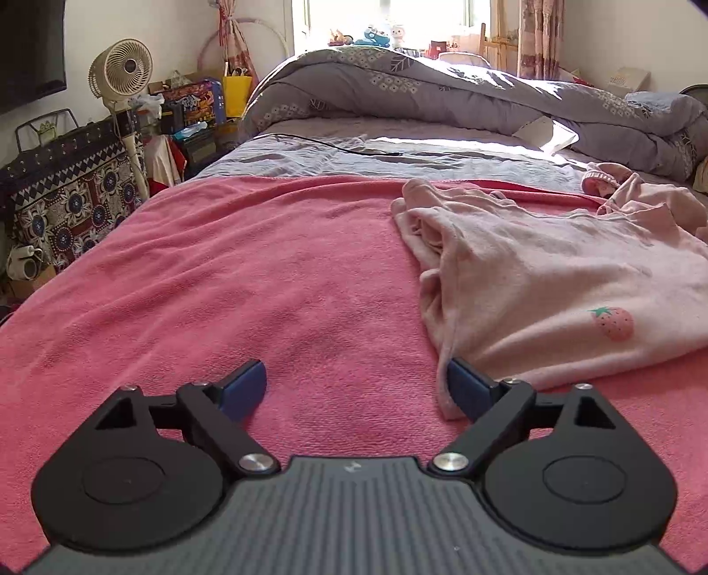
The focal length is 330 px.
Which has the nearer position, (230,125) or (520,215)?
(520,215)

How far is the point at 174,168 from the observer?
1.422m

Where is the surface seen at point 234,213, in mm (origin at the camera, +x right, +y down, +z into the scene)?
(-128, -78, 327)

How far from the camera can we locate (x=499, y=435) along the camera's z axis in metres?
0.069

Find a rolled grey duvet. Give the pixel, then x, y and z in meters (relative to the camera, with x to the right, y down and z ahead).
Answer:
(442,87), at (0.246, -0.570, 0.794)

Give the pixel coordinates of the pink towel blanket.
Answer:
[221,288]

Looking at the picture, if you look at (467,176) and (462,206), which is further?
(467,176)

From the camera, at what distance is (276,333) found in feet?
0.590

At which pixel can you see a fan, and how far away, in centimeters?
[121, 67], 79.2 centimeters

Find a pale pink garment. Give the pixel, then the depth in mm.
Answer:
(553, 275), 194 mm

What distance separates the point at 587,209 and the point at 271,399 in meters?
0.466

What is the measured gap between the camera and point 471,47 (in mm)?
1832

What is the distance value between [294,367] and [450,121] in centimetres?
89.9

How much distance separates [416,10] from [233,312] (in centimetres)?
323.7

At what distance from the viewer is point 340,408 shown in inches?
5.55

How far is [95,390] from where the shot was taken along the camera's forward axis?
5.12 inches

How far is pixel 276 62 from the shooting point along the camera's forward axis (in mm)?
1931

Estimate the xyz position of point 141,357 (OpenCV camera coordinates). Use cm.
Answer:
(-12.0, 3.9, 15.5)

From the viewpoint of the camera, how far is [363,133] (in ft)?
2.301

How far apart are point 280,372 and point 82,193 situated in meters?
1.302

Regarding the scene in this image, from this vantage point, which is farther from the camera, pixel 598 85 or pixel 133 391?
pixel 598 85

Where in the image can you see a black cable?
(336, 145)
